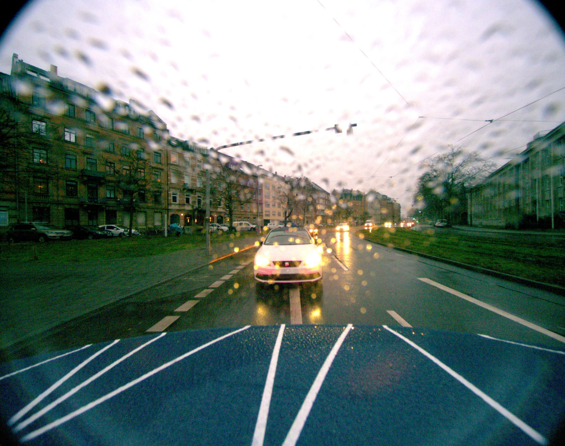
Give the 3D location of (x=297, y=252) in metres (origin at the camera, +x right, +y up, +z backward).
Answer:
(0.36, -0.72, -5.31)

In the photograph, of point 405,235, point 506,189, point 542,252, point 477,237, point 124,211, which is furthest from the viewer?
point 506,189

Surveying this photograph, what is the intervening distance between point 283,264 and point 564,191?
37.1m

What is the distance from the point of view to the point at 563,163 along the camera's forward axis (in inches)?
947

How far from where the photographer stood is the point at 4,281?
576 centimetres

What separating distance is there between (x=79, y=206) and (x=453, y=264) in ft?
126

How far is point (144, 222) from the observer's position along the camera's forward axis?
32.9 metres

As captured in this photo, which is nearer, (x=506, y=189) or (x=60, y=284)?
(x=60, y=284)

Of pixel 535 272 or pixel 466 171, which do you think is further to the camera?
pixel 466 171

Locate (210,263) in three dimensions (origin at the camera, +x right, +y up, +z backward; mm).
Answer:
(-3160, -1676, -8605)

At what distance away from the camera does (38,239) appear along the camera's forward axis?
1551 cm

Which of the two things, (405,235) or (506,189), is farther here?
(506,189)

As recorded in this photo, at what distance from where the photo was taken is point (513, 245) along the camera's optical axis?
11.5 m

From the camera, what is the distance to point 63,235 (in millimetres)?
16204

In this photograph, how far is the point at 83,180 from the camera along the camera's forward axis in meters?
26.5

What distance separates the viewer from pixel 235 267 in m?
8.05

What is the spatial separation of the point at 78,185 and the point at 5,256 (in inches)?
870

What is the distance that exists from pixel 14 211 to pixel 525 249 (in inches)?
1730

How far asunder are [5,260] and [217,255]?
8.93 m

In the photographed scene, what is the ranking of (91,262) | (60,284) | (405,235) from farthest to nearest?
(405,235) → (91,262) → (60,284)

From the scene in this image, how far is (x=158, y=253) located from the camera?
11.0 m

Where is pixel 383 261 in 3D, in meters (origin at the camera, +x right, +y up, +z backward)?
(4.10, -1.49, -8.14)

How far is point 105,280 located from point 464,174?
57.7m
